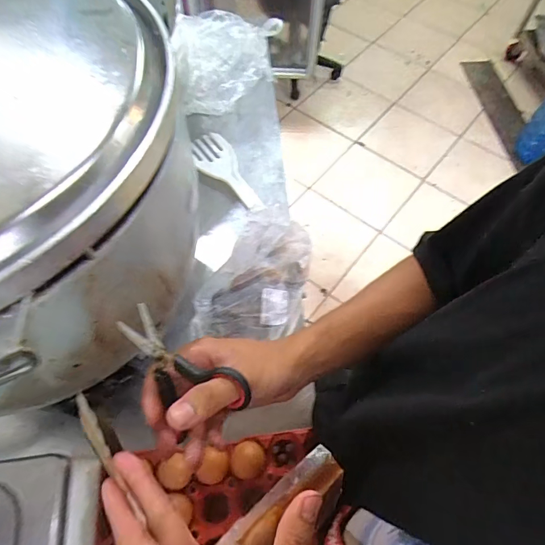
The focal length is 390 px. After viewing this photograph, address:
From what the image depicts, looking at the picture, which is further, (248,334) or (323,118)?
(323,118)

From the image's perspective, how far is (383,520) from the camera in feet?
0.988

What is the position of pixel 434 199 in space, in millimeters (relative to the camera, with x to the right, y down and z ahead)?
(770, -349, 1850)

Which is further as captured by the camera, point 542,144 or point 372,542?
point 542,144

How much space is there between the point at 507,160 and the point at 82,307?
2195 millimetres

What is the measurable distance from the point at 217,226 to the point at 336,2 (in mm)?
1915

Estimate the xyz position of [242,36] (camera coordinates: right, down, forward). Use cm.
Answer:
(-7.0, -55.4, 90.8)

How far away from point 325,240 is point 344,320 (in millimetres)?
1388

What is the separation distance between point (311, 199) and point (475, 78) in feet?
4.671

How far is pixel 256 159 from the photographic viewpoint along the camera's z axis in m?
0.808

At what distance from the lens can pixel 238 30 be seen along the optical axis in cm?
91.6

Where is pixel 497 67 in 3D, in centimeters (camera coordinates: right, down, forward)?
(128.0, -116.7, 220.6)

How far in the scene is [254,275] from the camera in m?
0.624

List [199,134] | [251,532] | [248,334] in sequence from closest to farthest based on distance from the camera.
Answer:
1. [251,532]
2. [248,334]
3. [199,134]

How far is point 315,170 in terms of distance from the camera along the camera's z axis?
6.389 feet

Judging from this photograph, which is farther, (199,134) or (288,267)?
(199,134)

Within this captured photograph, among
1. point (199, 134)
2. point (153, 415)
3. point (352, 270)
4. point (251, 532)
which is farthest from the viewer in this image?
point (352, 270)

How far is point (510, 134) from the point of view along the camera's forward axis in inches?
79.81

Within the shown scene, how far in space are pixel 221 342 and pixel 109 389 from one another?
272mm

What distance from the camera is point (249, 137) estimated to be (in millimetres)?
851

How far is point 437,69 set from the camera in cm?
229.4

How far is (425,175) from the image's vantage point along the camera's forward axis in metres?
1.909

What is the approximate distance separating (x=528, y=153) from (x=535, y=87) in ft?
1.424
